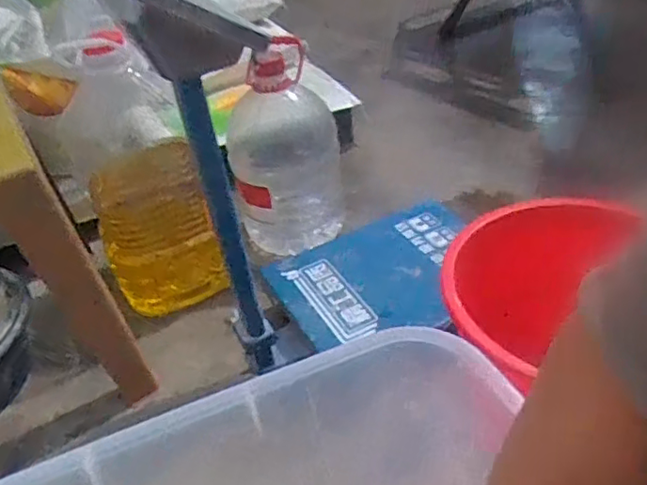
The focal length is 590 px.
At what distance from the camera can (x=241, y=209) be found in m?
1.216

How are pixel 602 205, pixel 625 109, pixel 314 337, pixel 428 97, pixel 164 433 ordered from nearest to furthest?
pixel 164 433 → pixel 602 205 → pixel 314 337 → pixel 625 109 → pixel 428 97

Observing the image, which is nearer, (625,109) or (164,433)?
(164,433)

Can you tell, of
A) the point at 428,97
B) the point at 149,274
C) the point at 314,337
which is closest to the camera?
the point at 314,337

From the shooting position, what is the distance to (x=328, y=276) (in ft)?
3.476

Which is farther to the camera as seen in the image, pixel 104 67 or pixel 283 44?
pixel 283 44

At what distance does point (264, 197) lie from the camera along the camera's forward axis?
1156 millimetres

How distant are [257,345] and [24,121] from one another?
0.701 m

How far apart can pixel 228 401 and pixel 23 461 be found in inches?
25.53

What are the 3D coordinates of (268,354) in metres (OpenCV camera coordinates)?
(-0.090, 0.183, 0.958)

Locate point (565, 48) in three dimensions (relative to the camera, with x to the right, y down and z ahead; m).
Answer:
(0.829, -0.665, 2.016)

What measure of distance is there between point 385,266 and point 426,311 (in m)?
0.136

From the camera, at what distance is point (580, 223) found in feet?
2.696

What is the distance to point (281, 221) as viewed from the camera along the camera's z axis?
4.016 feet

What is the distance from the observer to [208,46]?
21.89 inches

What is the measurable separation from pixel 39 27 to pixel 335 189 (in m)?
0.708

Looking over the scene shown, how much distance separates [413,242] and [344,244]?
0.435 feet

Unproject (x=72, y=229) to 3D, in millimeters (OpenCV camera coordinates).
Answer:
(-386, -20, 907)

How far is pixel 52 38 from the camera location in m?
1.185

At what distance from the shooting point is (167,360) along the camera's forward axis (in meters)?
1.012

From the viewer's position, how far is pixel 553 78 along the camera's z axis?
2034 millimetres

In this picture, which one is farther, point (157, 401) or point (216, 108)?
point (216, 108)

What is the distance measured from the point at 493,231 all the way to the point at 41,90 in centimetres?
93.1
